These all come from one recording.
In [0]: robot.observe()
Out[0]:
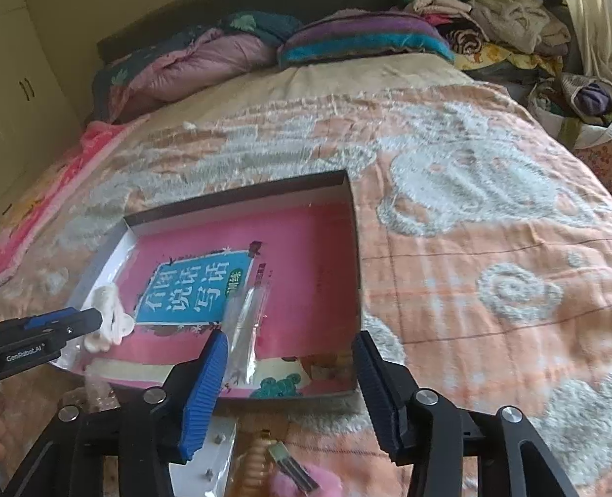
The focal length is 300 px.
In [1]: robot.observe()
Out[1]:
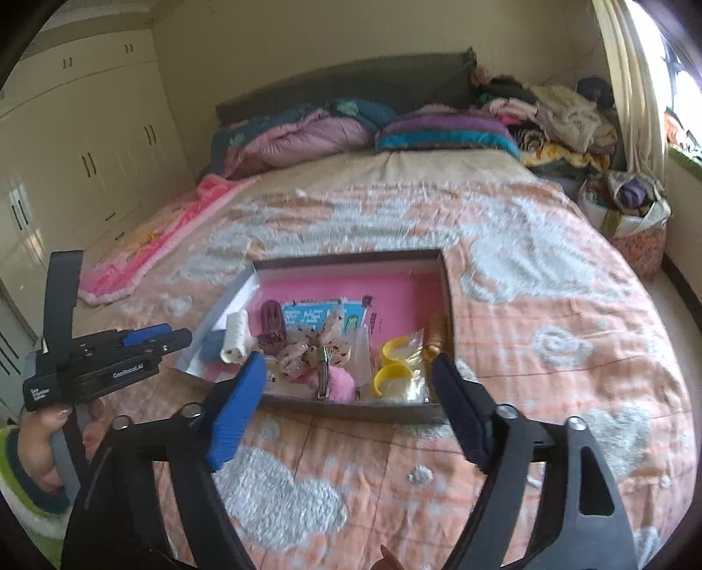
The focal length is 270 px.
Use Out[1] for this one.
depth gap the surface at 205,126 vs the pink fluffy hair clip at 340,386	1.855 m
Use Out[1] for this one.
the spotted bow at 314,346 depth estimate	0.268 m
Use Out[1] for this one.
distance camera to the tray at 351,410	0.204 m
